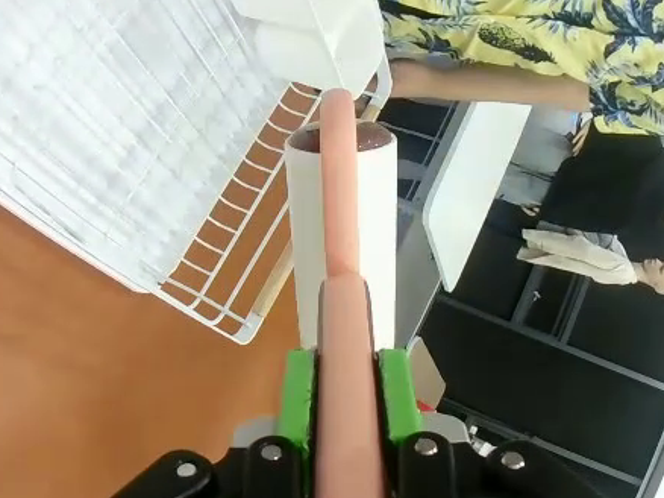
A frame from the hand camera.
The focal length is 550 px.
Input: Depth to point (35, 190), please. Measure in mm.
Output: Approximately 380 millimetres.
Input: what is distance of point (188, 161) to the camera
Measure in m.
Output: Approximately 0.522 metres.
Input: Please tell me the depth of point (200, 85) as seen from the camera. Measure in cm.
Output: Approximately 49.8 centimetres.
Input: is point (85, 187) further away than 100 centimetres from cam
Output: No.
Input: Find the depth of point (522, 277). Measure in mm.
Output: Approximately 4630 millimetres.
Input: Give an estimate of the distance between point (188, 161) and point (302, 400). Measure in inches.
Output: Approximately 17.1 inches.
